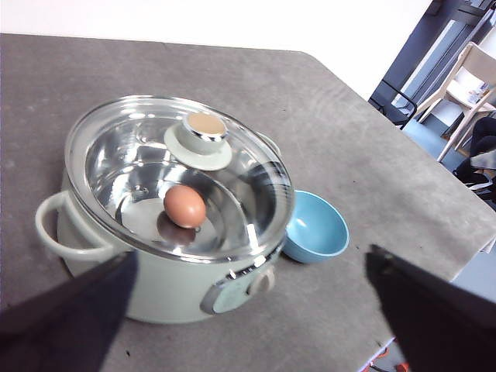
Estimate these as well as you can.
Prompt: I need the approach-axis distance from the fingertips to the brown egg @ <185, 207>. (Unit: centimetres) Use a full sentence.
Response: For the fingertips to be even with the brown egg @ <185, 207>, the arm must advance 26.0 cm.

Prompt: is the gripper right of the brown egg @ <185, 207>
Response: yes

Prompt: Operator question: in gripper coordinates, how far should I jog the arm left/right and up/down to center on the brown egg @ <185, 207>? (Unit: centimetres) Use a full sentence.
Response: The sideways and vertical offset from the gripper's axis to the brown egg @ <185, 207> is 8.0 cm left and 9.4 cm down.

